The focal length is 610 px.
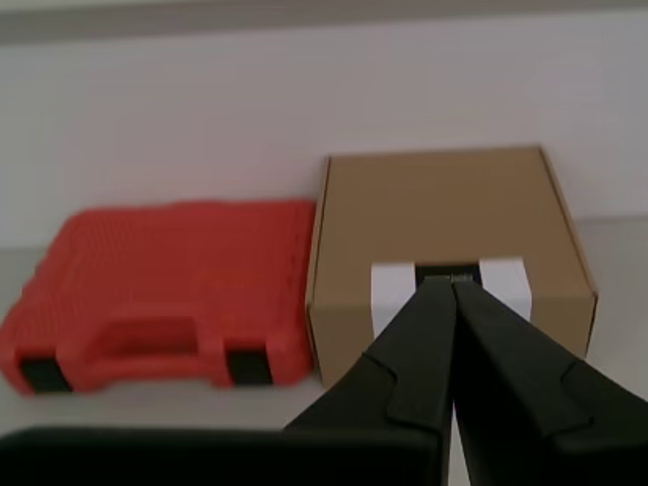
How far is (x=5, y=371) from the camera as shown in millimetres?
566

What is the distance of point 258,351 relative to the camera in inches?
20.87

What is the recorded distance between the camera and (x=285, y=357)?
20.88 inches

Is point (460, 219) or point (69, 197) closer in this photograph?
point (460, 219)

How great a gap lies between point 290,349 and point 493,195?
0.745ft

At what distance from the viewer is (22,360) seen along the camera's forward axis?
557 mm

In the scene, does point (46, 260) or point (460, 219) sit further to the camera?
point (46, 260)

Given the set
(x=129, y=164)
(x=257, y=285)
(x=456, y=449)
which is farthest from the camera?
(x=129, y=164)

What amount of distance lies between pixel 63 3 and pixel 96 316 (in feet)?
0.86

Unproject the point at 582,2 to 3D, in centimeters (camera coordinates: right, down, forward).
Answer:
(22.4, -20.9, 49.2)

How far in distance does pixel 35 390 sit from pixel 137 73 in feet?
0.99

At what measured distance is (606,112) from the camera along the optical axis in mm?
563

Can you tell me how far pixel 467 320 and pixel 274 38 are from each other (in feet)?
1.66

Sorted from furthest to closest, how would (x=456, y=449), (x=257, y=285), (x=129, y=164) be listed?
(x=129, y=164) > (x=257, y=285) > (x=456, y=449)

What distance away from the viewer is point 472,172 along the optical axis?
0.58 meters

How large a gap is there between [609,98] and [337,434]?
60.4 centimetres

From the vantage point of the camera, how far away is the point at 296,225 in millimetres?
619

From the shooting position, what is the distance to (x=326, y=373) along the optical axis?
54.2 centimetres

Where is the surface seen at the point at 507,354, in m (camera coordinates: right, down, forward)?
(0.022, 0.014, 0.074)

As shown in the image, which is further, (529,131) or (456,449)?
(529,131)

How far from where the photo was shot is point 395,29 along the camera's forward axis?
53.1 centimetres

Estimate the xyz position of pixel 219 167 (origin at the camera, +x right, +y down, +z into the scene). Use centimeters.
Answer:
(-10.9, -8.0, 65.5)

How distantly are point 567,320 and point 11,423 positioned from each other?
0.48 metres
